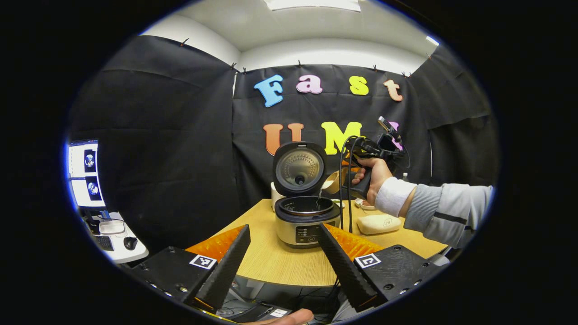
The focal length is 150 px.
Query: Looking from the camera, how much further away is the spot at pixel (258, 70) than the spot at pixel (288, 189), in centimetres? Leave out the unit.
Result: 50.2
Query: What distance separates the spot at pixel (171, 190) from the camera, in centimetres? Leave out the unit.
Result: 61.0
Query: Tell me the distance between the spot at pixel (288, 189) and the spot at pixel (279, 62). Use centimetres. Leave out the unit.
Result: 138.1
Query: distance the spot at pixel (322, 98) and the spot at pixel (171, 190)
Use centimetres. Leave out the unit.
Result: 127.5
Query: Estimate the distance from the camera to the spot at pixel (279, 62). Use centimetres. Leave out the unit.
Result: 109.7
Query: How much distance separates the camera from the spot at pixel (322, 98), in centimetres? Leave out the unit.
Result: 101.6
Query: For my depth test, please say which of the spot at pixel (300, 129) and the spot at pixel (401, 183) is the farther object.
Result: spot at pixel (300, 129)
